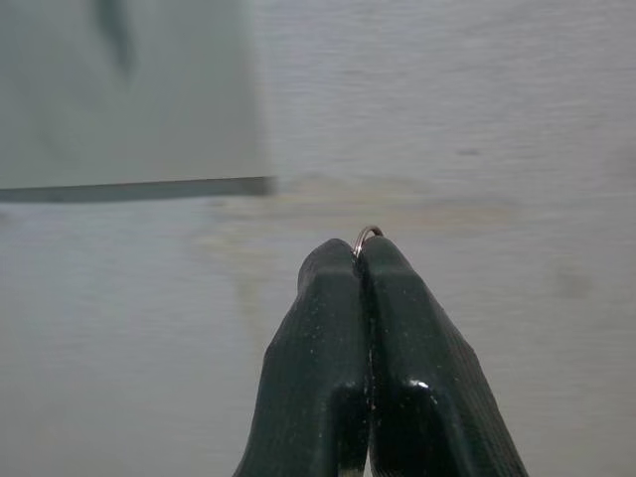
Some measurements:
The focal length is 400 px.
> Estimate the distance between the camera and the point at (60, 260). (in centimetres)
26.0 cm
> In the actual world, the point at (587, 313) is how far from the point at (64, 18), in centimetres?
28.5 cm
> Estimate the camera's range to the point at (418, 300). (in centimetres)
6.9 cm
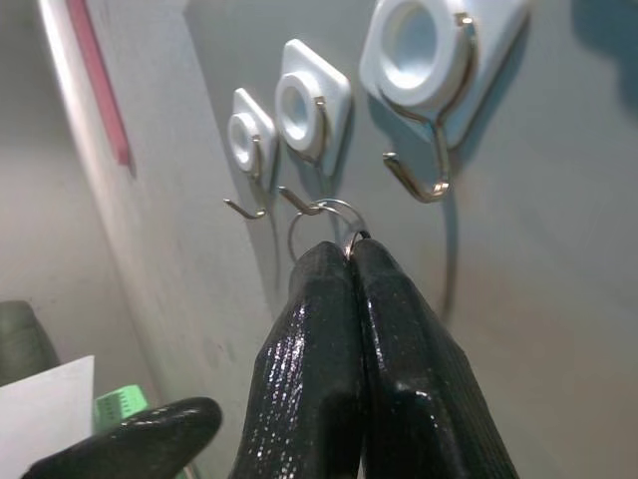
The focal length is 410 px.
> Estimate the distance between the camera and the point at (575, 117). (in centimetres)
7.6 cm
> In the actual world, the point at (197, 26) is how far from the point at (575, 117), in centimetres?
21.3 cm
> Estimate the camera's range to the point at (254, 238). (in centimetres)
25.1 cm
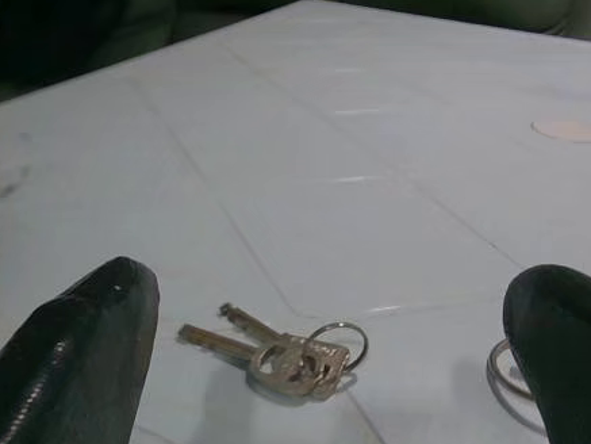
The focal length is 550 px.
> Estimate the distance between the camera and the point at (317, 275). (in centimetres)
24.4 cm
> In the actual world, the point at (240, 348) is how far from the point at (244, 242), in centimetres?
7.5 cm
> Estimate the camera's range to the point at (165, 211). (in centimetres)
28.5 cm
